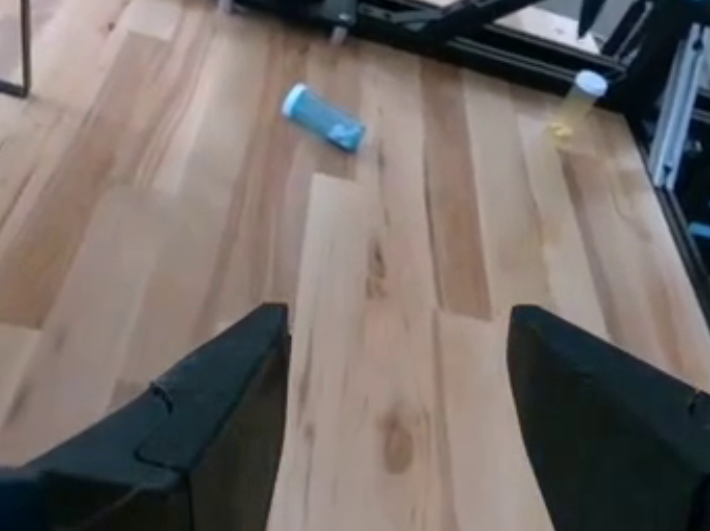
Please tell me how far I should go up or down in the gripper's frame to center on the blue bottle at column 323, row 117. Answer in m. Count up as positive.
-0.048
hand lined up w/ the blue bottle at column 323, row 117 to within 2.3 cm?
no
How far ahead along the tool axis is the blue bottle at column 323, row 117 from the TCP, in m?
0.417
